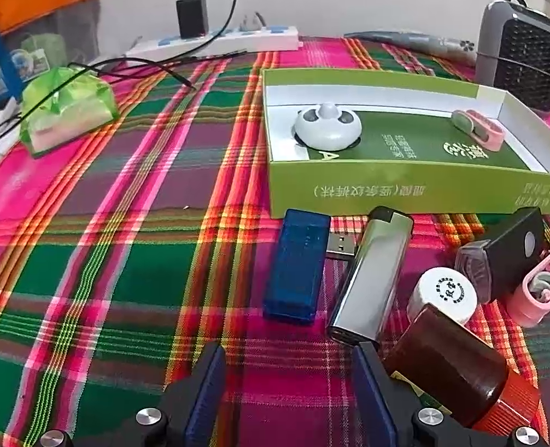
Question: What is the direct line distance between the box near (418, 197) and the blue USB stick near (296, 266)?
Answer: 8.1 centimeters

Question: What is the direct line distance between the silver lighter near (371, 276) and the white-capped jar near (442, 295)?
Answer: 3.2 centimeters

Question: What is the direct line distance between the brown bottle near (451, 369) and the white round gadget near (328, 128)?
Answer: 16.9 centimeters

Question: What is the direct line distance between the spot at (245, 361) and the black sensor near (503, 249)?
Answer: 12.2 centimeters

